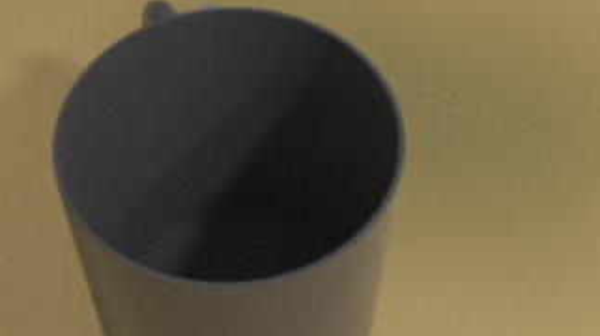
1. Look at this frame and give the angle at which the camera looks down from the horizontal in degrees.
54°
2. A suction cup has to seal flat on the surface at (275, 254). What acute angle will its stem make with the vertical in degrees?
0°
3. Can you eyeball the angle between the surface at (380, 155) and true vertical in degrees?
1°
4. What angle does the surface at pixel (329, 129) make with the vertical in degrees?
1°
